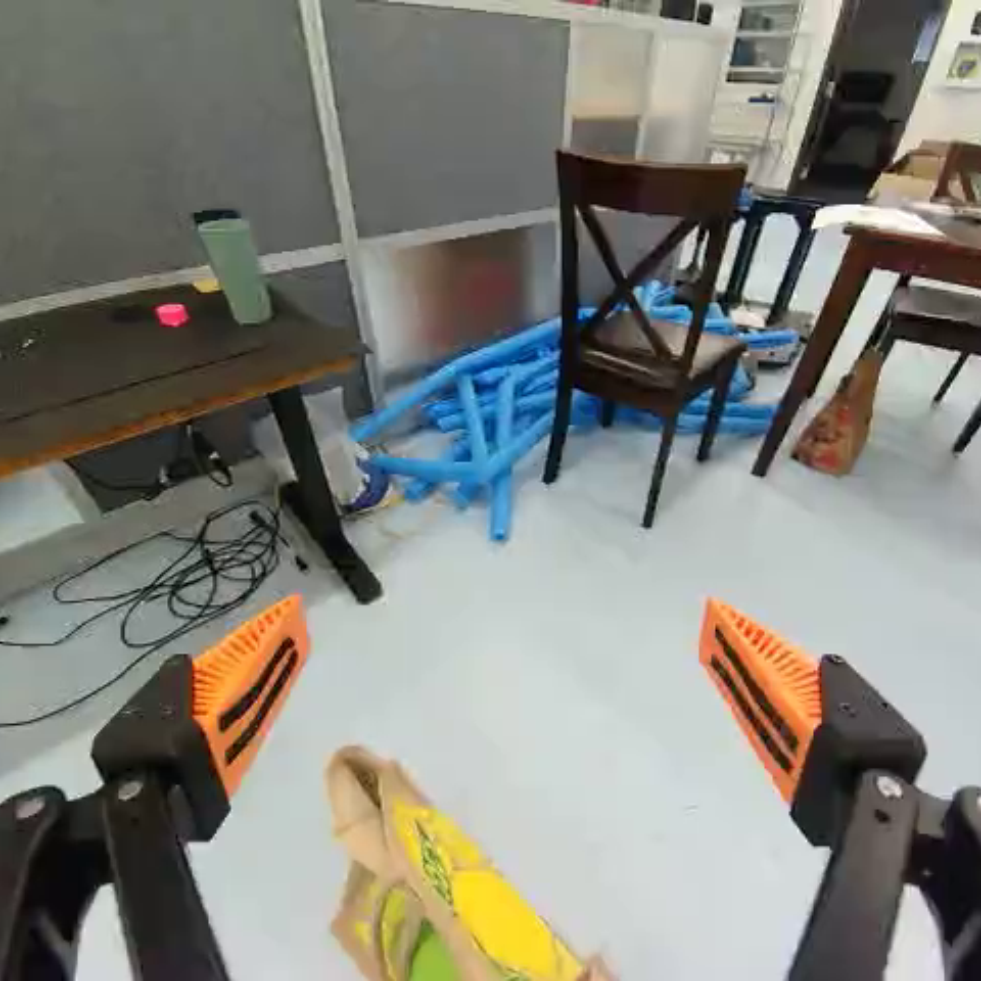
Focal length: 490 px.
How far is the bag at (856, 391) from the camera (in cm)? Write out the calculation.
Real size ≈ 43.8 cm
Edge pixels: (818, 468), (877, 349)
Apparent size = sqrt((877 - 818)^2 + (468 - 349)^2) = 133 px
Depth = focal length * real size / apparent size = 490 * 43.8 / 133 = 161.4 cm
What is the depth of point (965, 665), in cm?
111.9
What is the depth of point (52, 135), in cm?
93.6
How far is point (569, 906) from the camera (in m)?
0.79
